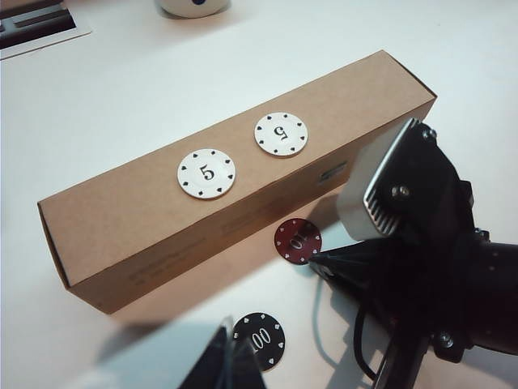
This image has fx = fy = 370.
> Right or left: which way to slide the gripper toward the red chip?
right
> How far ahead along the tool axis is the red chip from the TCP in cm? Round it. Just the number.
18
